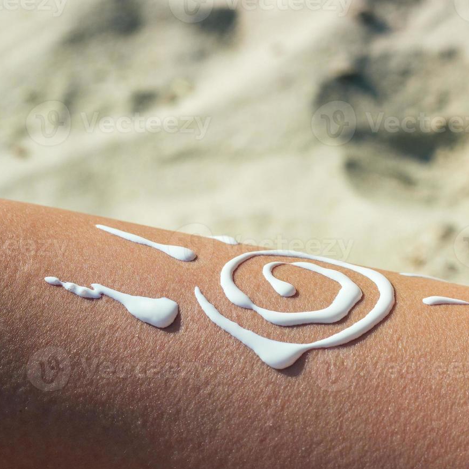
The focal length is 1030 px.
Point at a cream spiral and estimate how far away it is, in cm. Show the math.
Location: (286, 319)
Edge pixels: (204, 312), (394, 302)
Span in the image = sqrt((394 - 204)^2 + (312 - 302)^2) = 190 px
Real span ≈ 6.7 cm
Distance from the camera = focal length * real span / span in the image = 1030 * 6.7 / 190 = 36.3 cm
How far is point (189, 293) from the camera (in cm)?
36.3
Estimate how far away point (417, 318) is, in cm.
37.4
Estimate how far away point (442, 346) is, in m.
0.365
